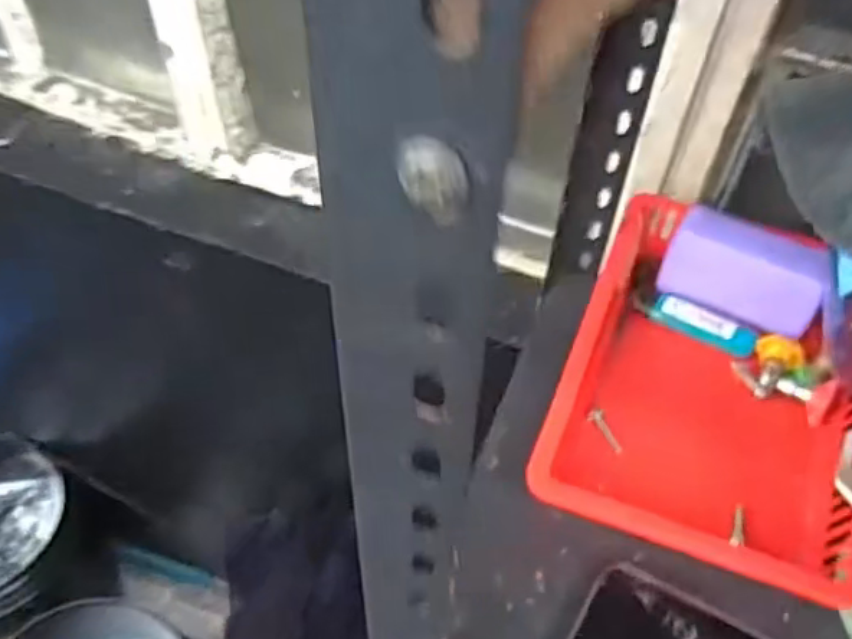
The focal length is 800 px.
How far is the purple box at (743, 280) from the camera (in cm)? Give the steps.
Opposite edges: (667, 247), (825, 299)
Real size ≈ 10.0 cm
Apparent size = sqrt((825 - 667)^2 + (299 - 247)^2) = 166 px
Depth = focal length * real size / apparent size = 800 * 10.0 / 166 = 48.2 cm
